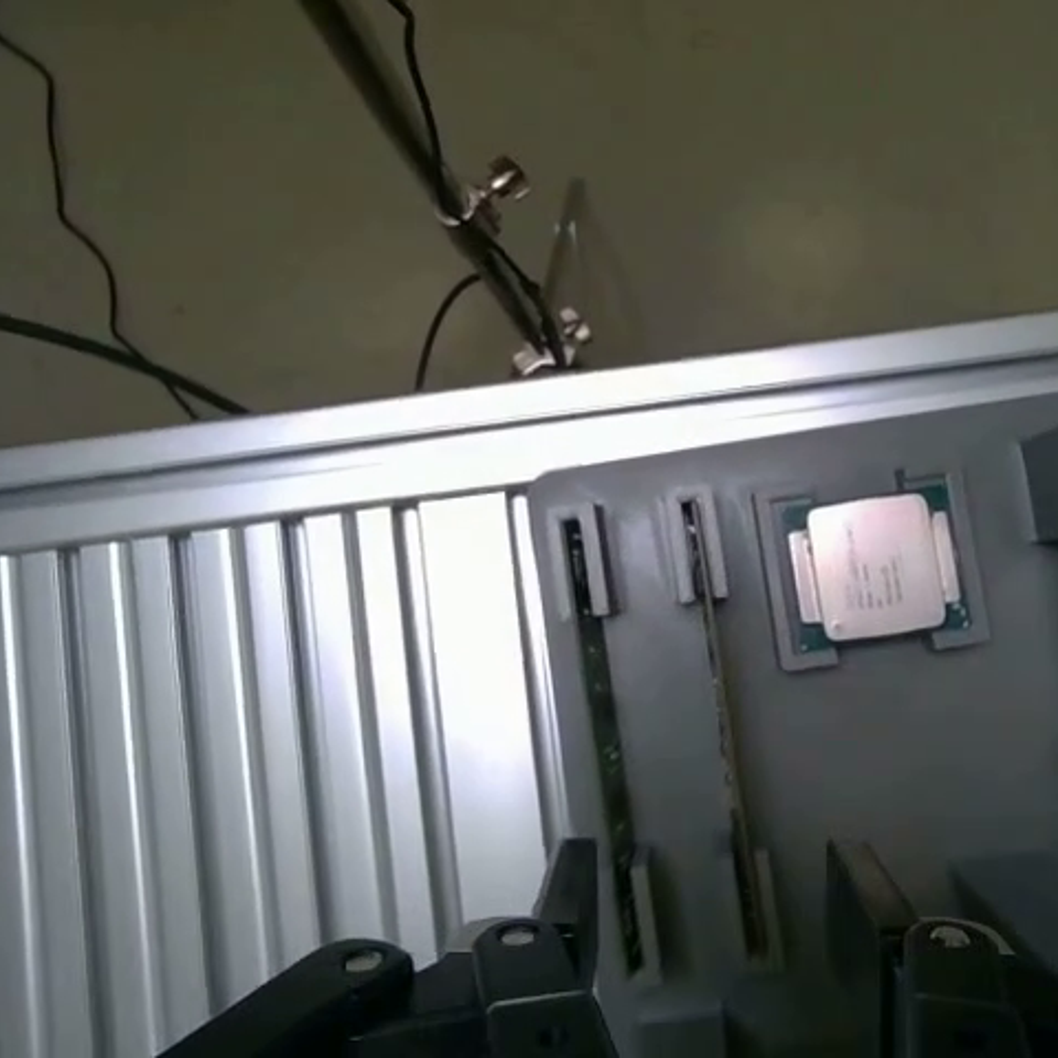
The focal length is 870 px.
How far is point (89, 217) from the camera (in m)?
1.212
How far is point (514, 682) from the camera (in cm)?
29.5
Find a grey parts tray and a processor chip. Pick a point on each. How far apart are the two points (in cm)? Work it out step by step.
Grey parts tray: at (922, 748), depth ≈ 27.4 cm
Processor chip: at (878, 574), depth ≈ 26.5 cm
Gap in the image plane ≈ 5.8 cm
Depth gap = 27.4 - 26.5 = 0.9 cm
Straight-line distance = sqrt(gap in the image plane^2 + depth gap^2) = sqrt(5.8^2 + 0.9^2) = 5.9 cm
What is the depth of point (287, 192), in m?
1.199
